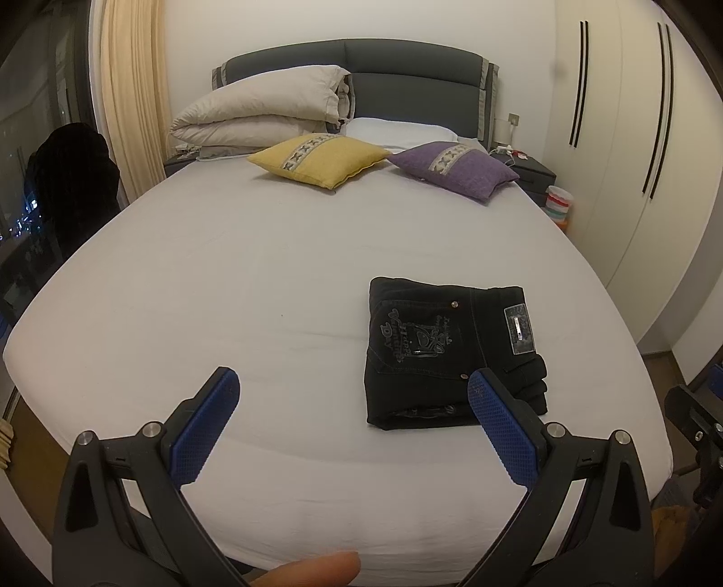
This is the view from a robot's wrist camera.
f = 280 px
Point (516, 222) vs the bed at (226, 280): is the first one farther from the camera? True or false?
True
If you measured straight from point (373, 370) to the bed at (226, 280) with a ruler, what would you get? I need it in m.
They're about 0.359 m apart.
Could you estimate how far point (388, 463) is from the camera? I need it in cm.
The camera is 28.8 cm from point (388, 463).
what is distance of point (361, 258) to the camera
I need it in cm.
59.1 cm from the camera.
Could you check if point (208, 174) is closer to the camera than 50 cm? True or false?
False
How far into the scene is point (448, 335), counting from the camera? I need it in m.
About 0.390 m.
